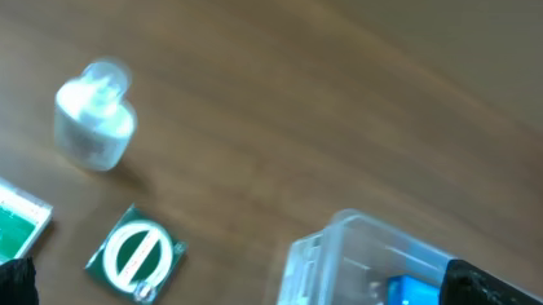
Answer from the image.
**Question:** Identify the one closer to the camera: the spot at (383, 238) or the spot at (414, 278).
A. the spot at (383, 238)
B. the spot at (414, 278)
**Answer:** A

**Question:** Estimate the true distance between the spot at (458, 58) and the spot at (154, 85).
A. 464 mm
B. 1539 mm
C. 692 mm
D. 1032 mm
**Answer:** A

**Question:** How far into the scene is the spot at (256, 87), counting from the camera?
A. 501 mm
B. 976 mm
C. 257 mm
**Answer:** A

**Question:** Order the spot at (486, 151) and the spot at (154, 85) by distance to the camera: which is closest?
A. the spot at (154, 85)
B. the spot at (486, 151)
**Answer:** A

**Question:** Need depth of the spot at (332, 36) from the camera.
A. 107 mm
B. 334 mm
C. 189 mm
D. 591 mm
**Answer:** D

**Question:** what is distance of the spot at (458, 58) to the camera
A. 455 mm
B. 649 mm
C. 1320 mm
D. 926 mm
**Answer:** B

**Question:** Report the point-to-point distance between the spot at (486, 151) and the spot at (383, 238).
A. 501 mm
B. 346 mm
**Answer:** B

